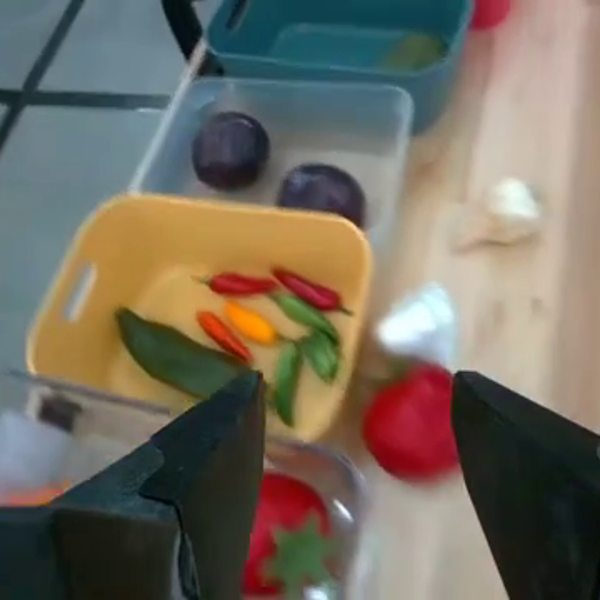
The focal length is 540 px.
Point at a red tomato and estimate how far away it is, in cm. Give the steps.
Position in the image: (409, 435)
Edges: (405, 377), (413, 480)
Size in pixels = √((413 − 405)² + (480 − 377)²) = 103 px
True size ≈ 5.7 cm
Distance = focal length × true size ÷ size in pixels = 540 × 5.7 ÷ 103 = 29.9 cm
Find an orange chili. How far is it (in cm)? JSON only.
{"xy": [215, 330], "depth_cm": 39.5}
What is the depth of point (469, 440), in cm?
9.5
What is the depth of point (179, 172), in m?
0.44
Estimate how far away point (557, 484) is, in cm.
6.8
